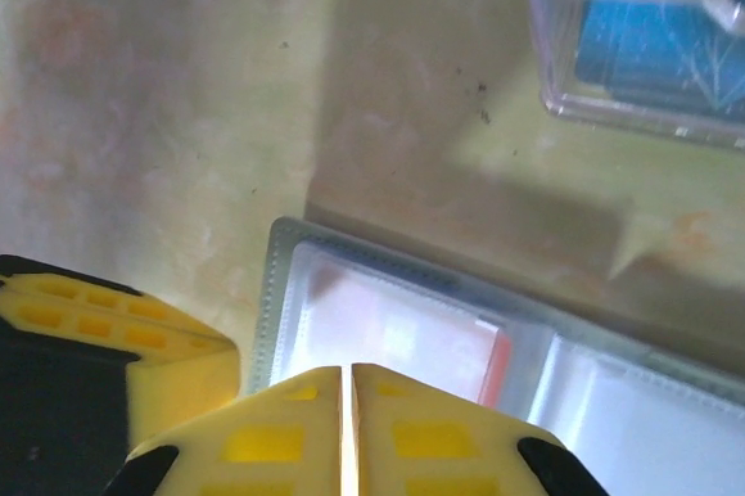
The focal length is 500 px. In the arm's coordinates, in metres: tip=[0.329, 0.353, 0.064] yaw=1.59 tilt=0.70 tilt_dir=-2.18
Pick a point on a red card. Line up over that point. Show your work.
Red card: pixel (437, 341)
Spot straight below the gripper: (431, 332)
Offset right in the picture: about 0.002 m
Offset up in the picture: about -0.002 m
Picture right, in the arm's axes = (cos(yaw), sin(yaw)) = (cos(1.59), sin(1.59)) = (-0.019, 1.000)
Picture up, in the arm's axes = (-sin(yaw), cos(yaw)) = (-1.000, -0.019)
Move = offset right * picture right + offset up * picture up = 0.002 * (-0.019, 1.000) + (-0.002) * (-1.000, -0.019) = (0.002, 0.002) m
Goal = tip + move = (0.329, 0.353) + (0.002, 0.002) = (0.331, 0.355) m
Distance to move = sqrt(0.002^2 + 0.002^2) = 0.003 m
Already lined up (within 0.02 m)? 0.003 < 0.02, so yes
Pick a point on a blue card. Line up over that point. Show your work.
Blue card: pixel (650, 40)
Spot straight below the gripper: (431, 332)
Offset right in the picture: about 0.047 m
Offset up in the picture: about 0.062 m
Picture right, in the arm's axes = (cos(yaw), sin(yaw)) = (cos(1.59), sin(1.59)) = (-0.019, 1.000)
Picture up, in the arm's axes = (-sin(yaw), cos(yaw)) = (-1.000, -0.019)
Move = offset right * picture right + offset up * picture up = 0.047 * (-0.019, 1.000) + 0.062 * (-1.000, -0.019) = (-0.063, 0.046) m
Goal = tip + move = (0.329, 0.353) + (-0.063, 0.046) = (0.266, 0.399) m
Distance to move = sqrt((-0.063)^2 + 0.046^2) = 0.078 m
Already lined up (within 0.02 m)? 0.078 >= 0.02, so no
